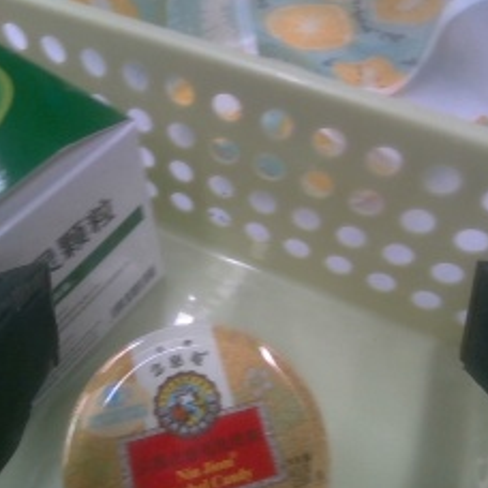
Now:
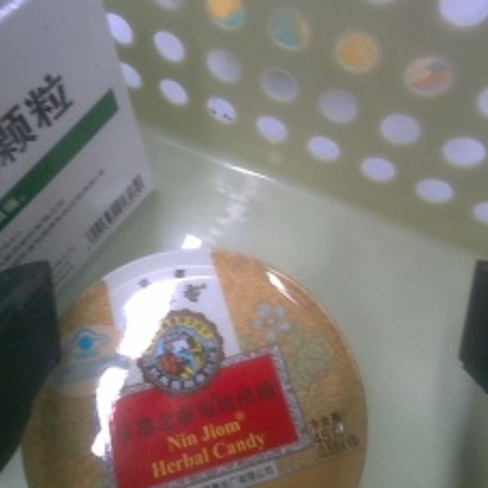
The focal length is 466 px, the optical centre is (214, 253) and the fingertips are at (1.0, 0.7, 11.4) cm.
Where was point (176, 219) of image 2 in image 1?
[180, 299]
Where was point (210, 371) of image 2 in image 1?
[210, 419]
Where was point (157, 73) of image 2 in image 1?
[170, 188]
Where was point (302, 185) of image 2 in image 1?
[280, 274]
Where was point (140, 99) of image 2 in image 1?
[157, 206]
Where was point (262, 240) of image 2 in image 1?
[249, 318]
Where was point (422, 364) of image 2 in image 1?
[381, 422]
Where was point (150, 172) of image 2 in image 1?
[161, 262]
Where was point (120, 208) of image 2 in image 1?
[138, 290]
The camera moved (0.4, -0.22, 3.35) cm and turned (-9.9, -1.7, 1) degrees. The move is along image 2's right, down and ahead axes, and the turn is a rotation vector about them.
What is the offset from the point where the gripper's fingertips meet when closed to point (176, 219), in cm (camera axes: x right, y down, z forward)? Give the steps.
Same point in image 1: (180, 299)
Lens distortion: small
Without the rotation = (180, 299) rotated by (9.9, 1.7, -1) degrees = (194, 219)
Parallax in x = 194 − 176 = 18 px
Pixels from centre = 194 − 214 = -20 px
Depth = (focal length × move right − pixels from centre × move ahead) / parallax = (466 × 0.4 − (-20) × 3.35) / 18 = (186.4 − (-67)) / 18 = 253.4 / 18 = 14.1 cm
Right of the camera = (x − centre x) × depth / focal length = (176 − 214) × 14.1 / 466 = -1.1 cm
Down from the camera = (y − centre y) × depth / focal length = (219 − 253) × 14.1 / 466 = -1.0 cm
Offset = (right, down, depth) − fingertips = (-1.1, -1.0, 14.1) − (1.0, 0.7, 11.4) = (-2.1, -1.7, 2.7) cm
Is that point where the fingertips would close? no
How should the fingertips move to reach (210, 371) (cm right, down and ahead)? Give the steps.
Same point in image 1: (210, 419)
Lens distortion: small
Without the rotation = (210, 419) rotated by (9.9, 1.7, -1) degrees = (226, 333)
Parallax in y = 333 − 371 = -38 px
Pixels from centre = 333 − 253 = 80 px
Depth = (focal length × move down − pixels from centre × move ahead) / parallax = (466 × (-0.22) − 80 × 3.35) / (-38) = (-102.52 − 268) / (-38) = -370.52 / (-38) = 9.8 cm
Right of the camera = (x − centre x) × depth / focal length = (210 − 214) × 9.8 / 466 = -0.1 cm
Down from the camera = (y − centre y) × depth / focal length = (371 − 253) × 9.8 / 466 = 2.5 cm
Offset = (right, down, depth) − fingertips = (-0.1, 2.5, 9.8) − (1.0, 0.7, 11.4) = (-1.1, 1.8, -1.6) cm
Is that point where the fingertips would close? maybe
